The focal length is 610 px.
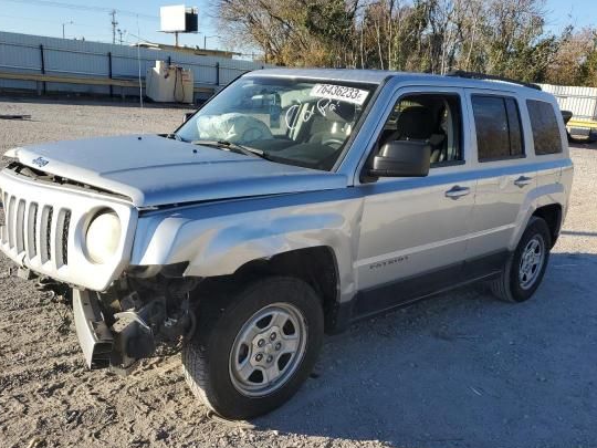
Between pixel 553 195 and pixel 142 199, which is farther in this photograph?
pixel 553 195

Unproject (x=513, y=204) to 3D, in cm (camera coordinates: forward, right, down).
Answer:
(526, 186, -17)

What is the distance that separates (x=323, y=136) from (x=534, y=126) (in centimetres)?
259

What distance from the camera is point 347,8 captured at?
29569mm

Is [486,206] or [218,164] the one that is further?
[486,206]

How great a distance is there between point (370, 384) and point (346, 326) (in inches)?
17.1

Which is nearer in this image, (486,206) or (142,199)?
(142,199)

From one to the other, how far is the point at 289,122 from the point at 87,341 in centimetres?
204

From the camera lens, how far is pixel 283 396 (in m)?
3.58

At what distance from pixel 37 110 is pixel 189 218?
2177 centimetres

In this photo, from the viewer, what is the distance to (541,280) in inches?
240

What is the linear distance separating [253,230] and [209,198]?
0.94ft

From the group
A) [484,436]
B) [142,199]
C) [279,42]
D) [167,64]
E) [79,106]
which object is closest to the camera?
[142,199]

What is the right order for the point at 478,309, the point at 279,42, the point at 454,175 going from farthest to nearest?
the point at 279,42 → the point at 478,309 → the point at 454,175

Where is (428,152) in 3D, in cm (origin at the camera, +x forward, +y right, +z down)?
(361, 77, -43)

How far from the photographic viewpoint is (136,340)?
285 centimetres

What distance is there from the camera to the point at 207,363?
3151 millimetres

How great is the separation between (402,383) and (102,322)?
80.7 inches

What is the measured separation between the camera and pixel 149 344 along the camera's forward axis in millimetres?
2880

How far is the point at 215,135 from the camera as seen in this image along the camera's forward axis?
4.40 metres

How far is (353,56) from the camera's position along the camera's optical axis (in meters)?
28.2

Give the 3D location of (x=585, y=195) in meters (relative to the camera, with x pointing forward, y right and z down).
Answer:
(11.92, 5.60, -0.56)

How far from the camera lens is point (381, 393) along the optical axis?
12.8 ft
